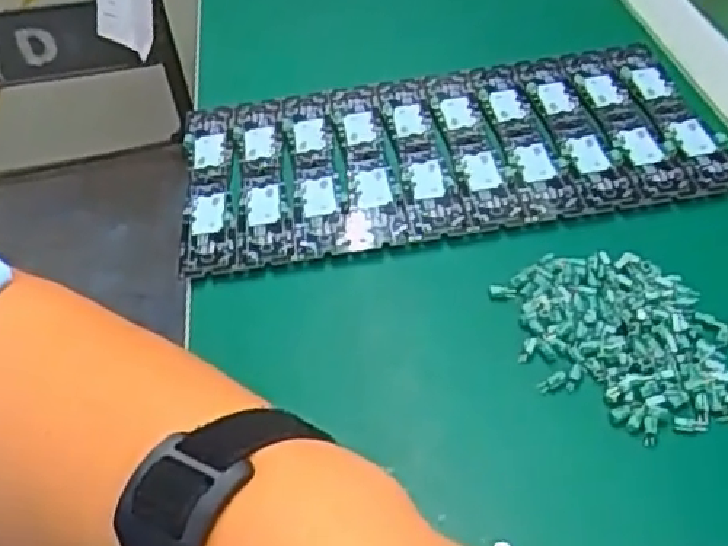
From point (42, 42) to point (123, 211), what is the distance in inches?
13.49

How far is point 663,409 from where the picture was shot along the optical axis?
315mm

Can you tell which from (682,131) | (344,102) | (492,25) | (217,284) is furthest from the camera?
(492,25)

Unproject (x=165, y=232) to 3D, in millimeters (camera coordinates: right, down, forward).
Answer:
(-358, -74, 1467)

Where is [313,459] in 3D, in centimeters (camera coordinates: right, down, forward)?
(-1.5, 5.4, 23.6)

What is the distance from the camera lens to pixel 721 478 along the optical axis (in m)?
0.29

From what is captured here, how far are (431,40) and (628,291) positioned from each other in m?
0.63

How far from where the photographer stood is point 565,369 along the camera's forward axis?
33.5 cm

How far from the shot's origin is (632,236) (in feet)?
1.29

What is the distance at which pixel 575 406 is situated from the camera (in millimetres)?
325

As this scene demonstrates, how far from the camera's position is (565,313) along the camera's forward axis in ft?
1.16

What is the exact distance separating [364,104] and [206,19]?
503mm

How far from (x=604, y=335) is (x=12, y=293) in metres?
0.24

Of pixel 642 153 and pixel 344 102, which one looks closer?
pixel 642 153

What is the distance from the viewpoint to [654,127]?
0.45m

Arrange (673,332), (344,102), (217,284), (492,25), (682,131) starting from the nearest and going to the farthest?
1. (673,332)
2. (217,284)
3. (682,131)
4. (344,102)
5. (492,25)

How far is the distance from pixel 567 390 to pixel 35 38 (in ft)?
3.76

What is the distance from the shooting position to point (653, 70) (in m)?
0.49

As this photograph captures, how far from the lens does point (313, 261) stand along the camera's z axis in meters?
0.40

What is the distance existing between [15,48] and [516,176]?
1.07m

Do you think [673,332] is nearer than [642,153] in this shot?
Yes

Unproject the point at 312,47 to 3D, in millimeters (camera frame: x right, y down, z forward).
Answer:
(-60, -263, 941)

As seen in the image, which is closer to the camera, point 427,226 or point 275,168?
point 427,226
